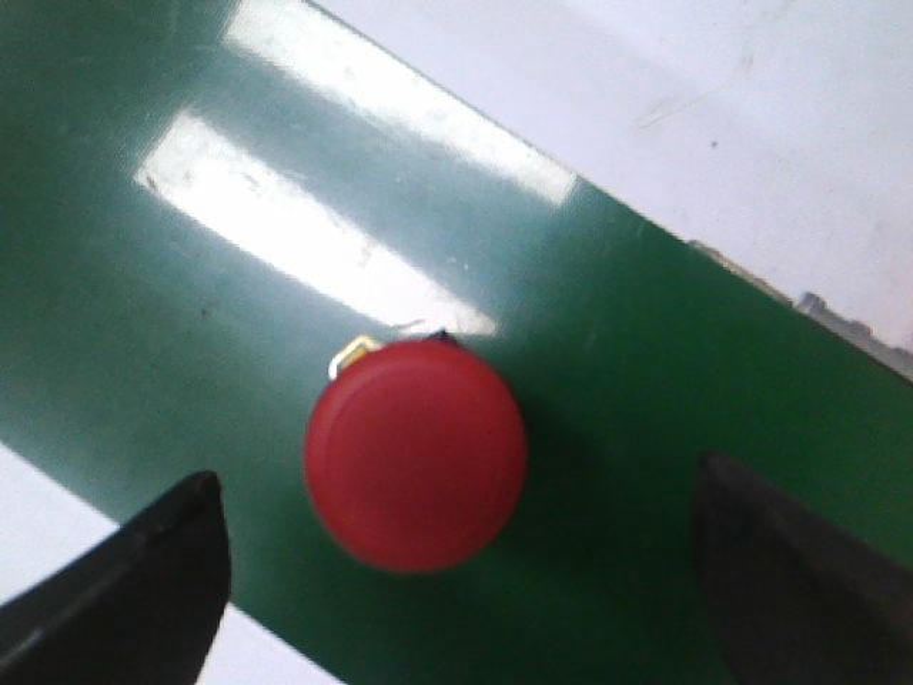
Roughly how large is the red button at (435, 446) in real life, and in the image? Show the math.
Real size ≈ 3.8 cm
Edges: (315, 507), (517, 406)
Size in the image = √((517 − 315)² + (507 − 406)²) = 226 px
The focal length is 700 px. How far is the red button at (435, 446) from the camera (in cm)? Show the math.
Distance from the camera = focal length × real size ÷ size in the image = 700 × 3.8 ÷ 226 = 11.8 cm
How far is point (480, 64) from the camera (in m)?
0.265
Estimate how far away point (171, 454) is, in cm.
19.2
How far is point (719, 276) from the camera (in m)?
0.191
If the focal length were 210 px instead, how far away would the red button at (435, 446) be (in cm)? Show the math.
Distance from the camera = focal length × real size ÷ size in the image = 210 × 3.8 ÷ 226 = 3.5 cm
